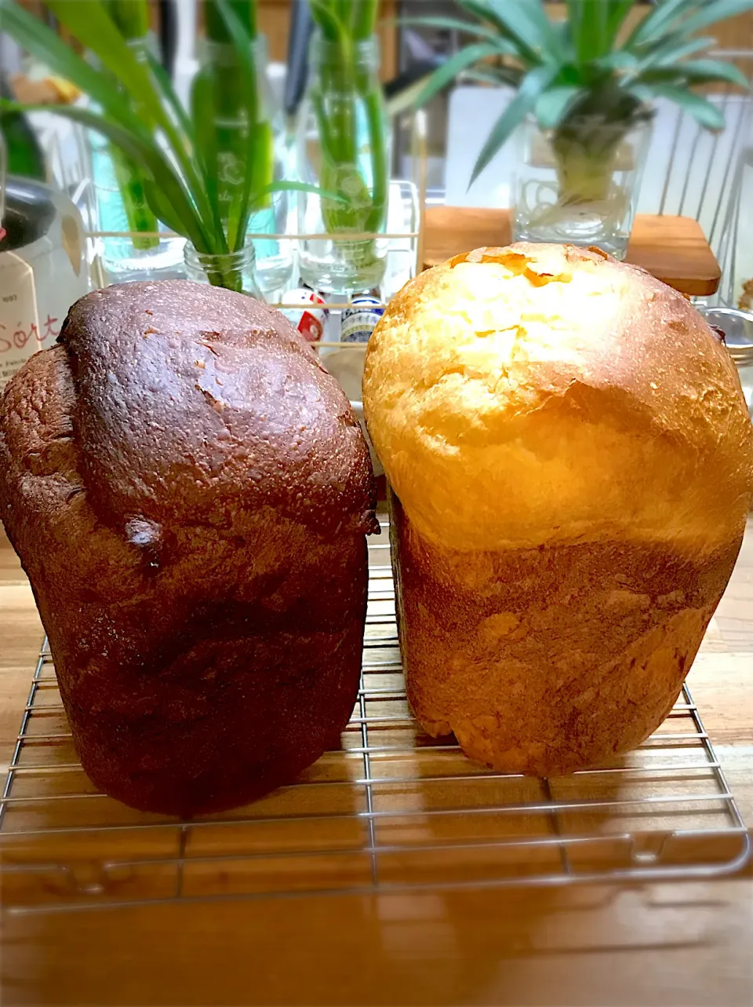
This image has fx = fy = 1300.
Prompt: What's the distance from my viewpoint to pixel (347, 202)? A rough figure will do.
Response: 85 cm

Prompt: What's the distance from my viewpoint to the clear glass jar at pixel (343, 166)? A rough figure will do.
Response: 85 cm

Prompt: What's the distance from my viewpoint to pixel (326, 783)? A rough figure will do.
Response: 72 cm

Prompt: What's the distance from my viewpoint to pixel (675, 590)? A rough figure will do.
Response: 66 cm

